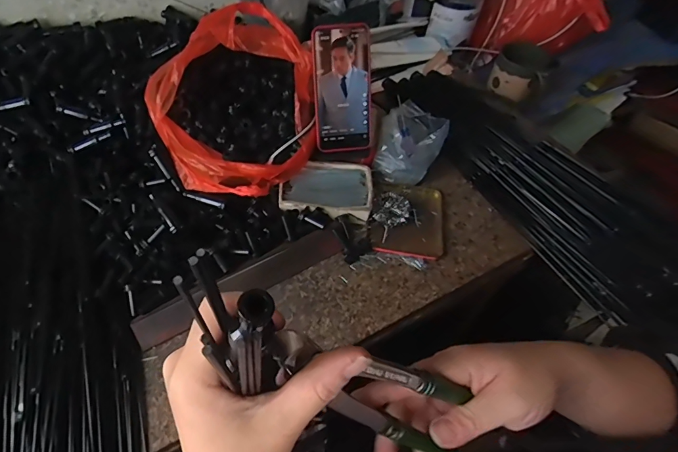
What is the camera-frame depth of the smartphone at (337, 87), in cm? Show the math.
Edges: (339, 23), (347, 151)
Actual size parallel to the image plane: about 17.4 cm
Size in pixels = sqrt((347 - 339)^2 + (151 - 23)^2) = 128 px
Focal length: about 410 px
Distance = focal length * actual size / size in pixels = 410 * 17.4 / 128 = 55.7 cm
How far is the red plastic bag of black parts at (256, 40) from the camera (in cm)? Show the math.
Edges: (238, 2), (238, 195)
Actual size parallel to the image plane: about 26.8 cm
Size in pixels = 195 - 2 = 193 px
Distance = focal length * actual size / size in pixels = 410 * 26.8 / 193 = 56.9 cm
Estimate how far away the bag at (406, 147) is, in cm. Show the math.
Edges: (423, 110), (386, 182)
Actual size parallel to the image plane: about 12.3 cm
Size in pixels = sqrt((423 - 386)^2 + (182 - 110)^2) = 81 px
Distance = focal length * actual size / size in pixels = 410 * 12.3 / 81 = 62.3 cm
